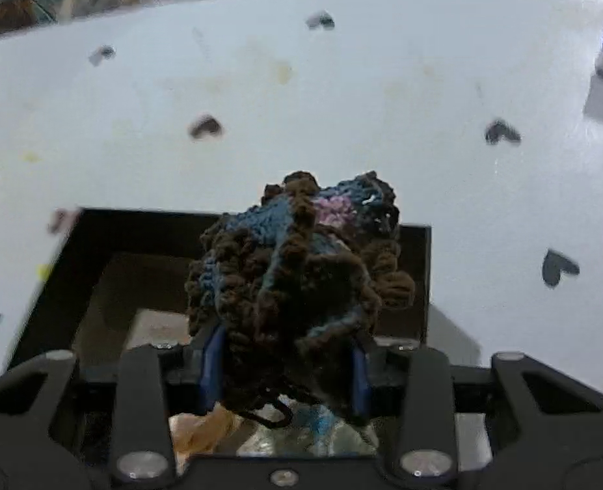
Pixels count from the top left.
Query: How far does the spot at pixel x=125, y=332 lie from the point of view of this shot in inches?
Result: Somewhere near 11.4 inches.
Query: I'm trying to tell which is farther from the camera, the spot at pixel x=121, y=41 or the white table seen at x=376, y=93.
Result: Farther: the spot at pixel x=121, y=41
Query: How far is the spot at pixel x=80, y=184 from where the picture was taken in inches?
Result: It's about 15.0 inches away.
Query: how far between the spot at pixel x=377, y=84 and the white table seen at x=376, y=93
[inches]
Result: About 0.4 inches apart.
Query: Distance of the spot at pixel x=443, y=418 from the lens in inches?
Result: Roughly 2.7 inches.
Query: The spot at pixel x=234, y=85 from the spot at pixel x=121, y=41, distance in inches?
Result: I'd say 8.1 inches.
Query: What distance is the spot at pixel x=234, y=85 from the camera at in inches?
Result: Around 16.3 inches.
